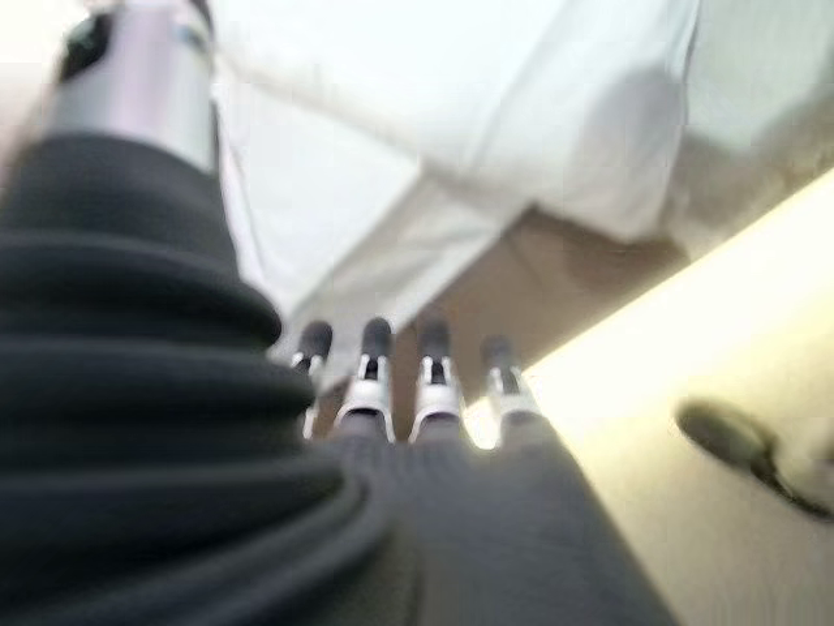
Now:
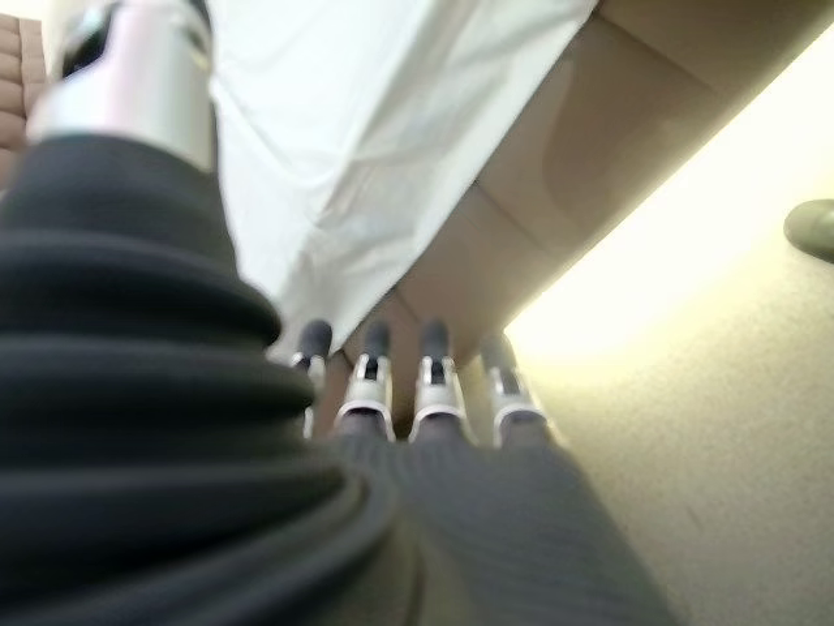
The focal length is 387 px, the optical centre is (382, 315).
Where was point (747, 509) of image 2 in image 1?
out of view
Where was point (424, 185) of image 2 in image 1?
hidden
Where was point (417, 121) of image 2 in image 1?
[373, 298]
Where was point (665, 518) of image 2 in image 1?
out of view
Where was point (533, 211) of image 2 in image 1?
hidden
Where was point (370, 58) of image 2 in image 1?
[344, 256]
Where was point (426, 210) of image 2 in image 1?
hidden
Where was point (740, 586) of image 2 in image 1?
out of view
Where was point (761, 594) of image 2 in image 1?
out of view
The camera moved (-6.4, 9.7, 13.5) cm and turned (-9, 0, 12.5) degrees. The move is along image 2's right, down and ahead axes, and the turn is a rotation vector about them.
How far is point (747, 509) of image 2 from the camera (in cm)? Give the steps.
Match in image 1: out of view, so can't triangulate
Estimated depth ≈ 43.3 cm
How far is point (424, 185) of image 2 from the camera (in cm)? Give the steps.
Match in image 1: hidden, so can't triangulate
Estimated depth ≈ 46.6 cm
